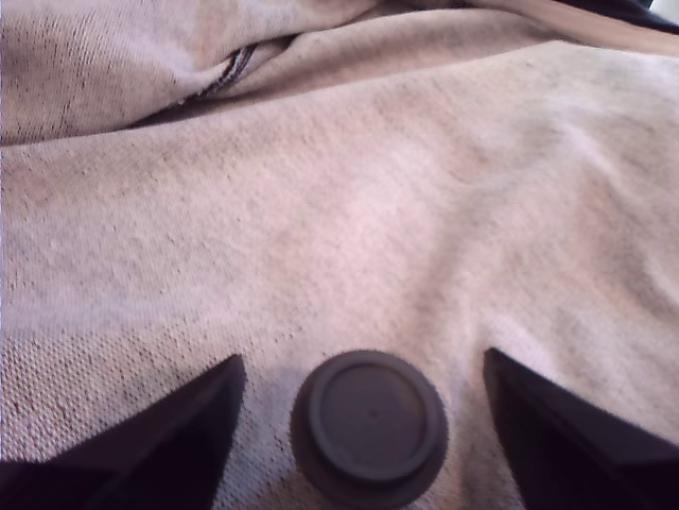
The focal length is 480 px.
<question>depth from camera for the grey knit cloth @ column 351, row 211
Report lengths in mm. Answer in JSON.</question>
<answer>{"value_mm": 192}</answer>
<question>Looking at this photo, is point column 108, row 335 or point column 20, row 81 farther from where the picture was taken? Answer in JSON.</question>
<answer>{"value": "point column 20, row 81"}</answer>
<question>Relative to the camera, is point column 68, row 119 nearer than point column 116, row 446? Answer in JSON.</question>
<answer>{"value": false}</answer>
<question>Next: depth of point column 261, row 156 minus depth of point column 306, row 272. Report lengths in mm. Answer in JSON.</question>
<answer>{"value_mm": 36}</answer>
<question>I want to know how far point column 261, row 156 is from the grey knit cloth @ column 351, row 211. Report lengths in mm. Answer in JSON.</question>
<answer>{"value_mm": 48}</answer>
